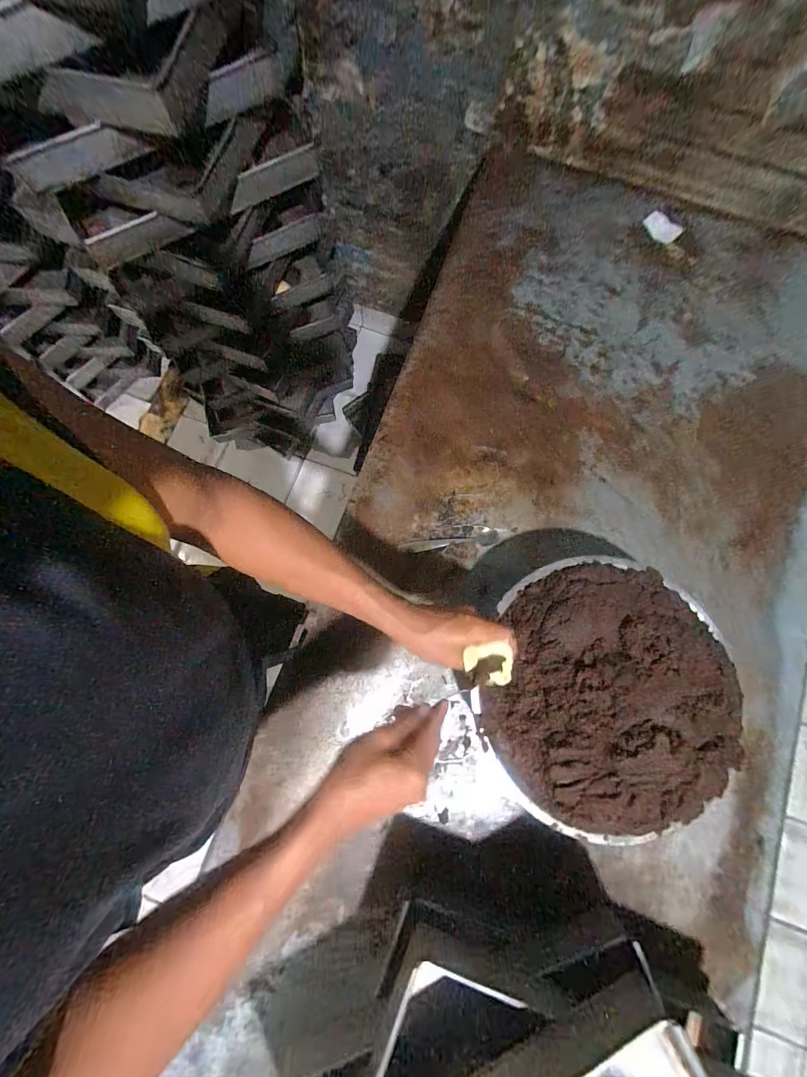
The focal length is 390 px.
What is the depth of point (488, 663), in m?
0.432
